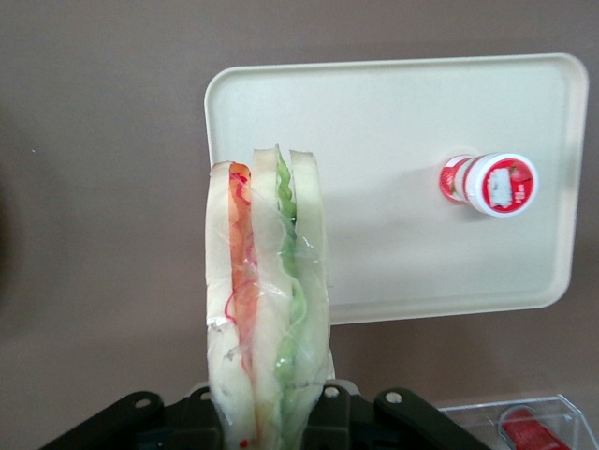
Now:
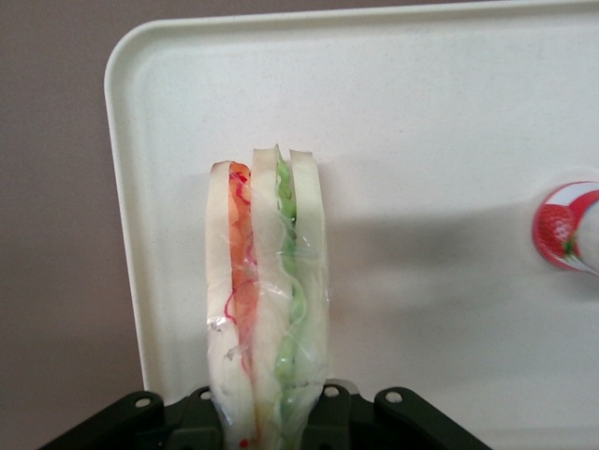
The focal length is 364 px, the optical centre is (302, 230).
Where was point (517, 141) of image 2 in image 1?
[429, 132]
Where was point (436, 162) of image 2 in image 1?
[386, 144]
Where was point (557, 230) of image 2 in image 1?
[448, 179]
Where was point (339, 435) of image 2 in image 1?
on the gripper
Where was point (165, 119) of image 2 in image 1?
[236, 121]
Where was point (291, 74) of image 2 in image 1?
[307, 96]
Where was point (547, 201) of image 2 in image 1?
[445, 165]
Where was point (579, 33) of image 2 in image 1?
[458, 75]
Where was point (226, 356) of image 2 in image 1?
moved
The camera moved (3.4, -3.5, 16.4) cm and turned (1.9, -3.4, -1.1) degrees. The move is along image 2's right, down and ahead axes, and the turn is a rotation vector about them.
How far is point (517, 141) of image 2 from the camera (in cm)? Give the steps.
In image 1: (429, 132)
Lens distortion: small
Corrected for the turn = (429, 132) rotated by (-1.9, 3.4, 1.1) degrees = (454, 145)
Parallax in x = 454 - 517 = -63 px
Pixels from centre = 454 - 302 = 152 px
Depth = (focal length × move right - pixels from centre × move ahead) / parallax = (364 × 3.4 - 152 × 16.4) / (-63) = (1237.6 - 2492.8) / (-63) = -1255.2 / (-63) = 19.9 cm
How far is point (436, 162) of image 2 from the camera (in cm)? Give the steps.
In image 1: (386, 144)
Lens distortion: small
Corrected for the turn = (386, 144) rotated by (-1.9, 3.4, 1.1) degrees = (410, 157)
Parallax in x = 410 - 436 = -26 px
Pixels from centre = 410 - 302 = 108 px
Depth = (focal length × move right - pixels from centre × move ahead) / parallax = (364 × 3.4 - 108 × 16.4) / (-26) = (1237.6 - 1771.2) / (-26) = -533.6 / (-26) = 20.5 cm
